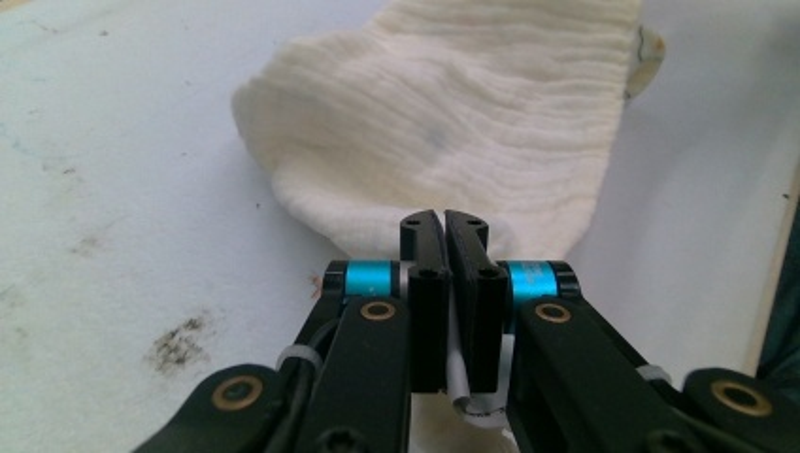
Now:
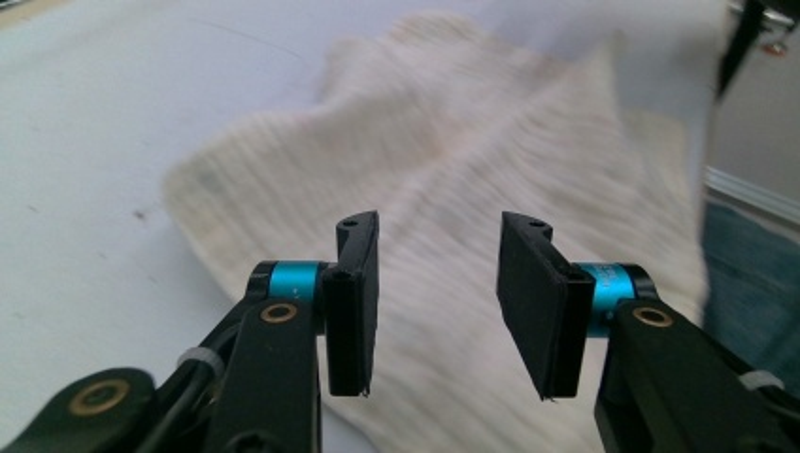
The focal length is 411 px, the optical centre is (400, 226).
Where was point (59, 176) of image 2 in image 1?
[206, 62]
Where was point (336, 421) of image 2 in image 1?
hidden
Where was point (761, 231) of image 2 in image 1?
out of view
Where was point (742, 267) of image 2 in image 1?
out of view
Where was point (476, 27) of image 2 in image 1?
out of view
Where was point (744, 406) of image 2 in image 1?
on the gripper
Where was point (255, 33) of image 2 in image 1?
out of view
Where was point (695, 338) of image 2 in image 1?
on the gripper
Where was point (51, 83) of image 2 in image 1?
out of view
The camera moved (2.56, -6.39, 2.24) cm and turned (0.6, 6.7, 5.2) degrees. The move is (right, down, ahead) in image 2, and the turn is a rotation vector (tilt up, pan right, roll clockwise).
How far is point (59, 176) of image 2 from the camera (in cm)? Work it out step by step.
Match in image 1: (206, 62)
Lens distortion: small
Without the rotation = (206, 62) rotated by (-0.6, -6.7, -5.2) degrees = (129, 78)
Disparity in y = 78 - 176 = -98 px
Pixels from centre = 78 - 226 = -148 px
Depth = (focal length * move down - pixels from centre * move ahead) / disparity = (411 * (-6.39) - (-148) * 2.24) / (-98) = (-2626.29 - (-331.52)) / (-98) = -2294.77 / (-98) = 23.4 cm
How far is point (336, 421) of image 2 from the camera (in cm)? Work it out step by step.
Match in image 1: hidden, so can't triangulate
Depth ≈ 15.9 cm
